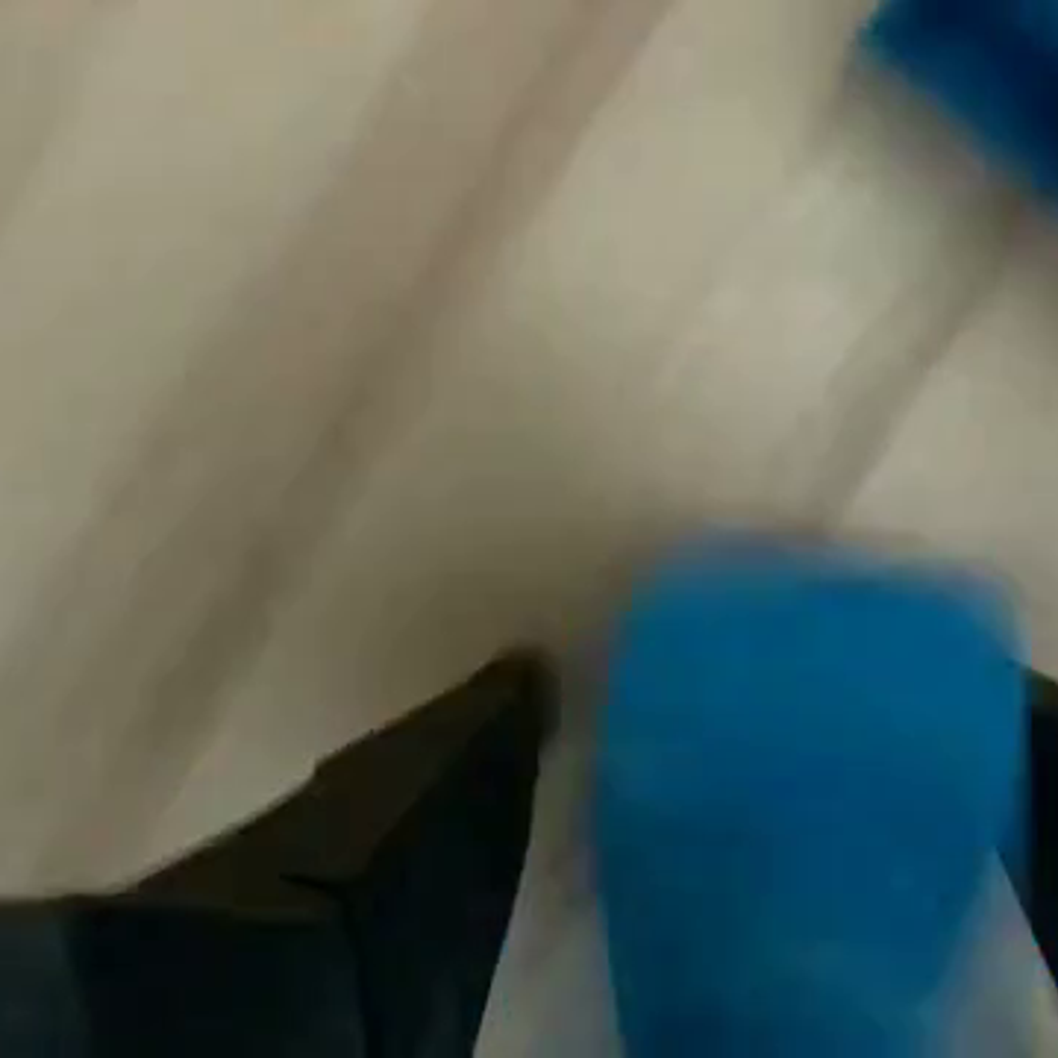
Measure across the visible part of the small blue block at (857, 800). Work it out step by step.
Real span ≈ 4.0 cm
Edge pixels: (595, 800), (1024, 800)
Apparent span = 1024 − 595 = 429 px
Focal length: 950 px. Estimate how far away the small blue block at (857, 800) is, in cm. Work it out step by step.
Depth = focal length × real span ÷ apparent span = 950 × 4.0 ÷ 429 = 8.9 cm
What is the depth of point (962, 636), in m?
0.091
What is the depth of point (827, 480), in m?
0.111
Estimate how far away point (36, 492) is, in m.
0.103
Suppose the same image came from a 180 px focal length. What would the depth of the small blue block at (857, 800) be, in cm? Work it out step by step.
Depth = focal length × real span ÷ apparent span = 180 × 4.0 ÷ 429 = 1.7 cm
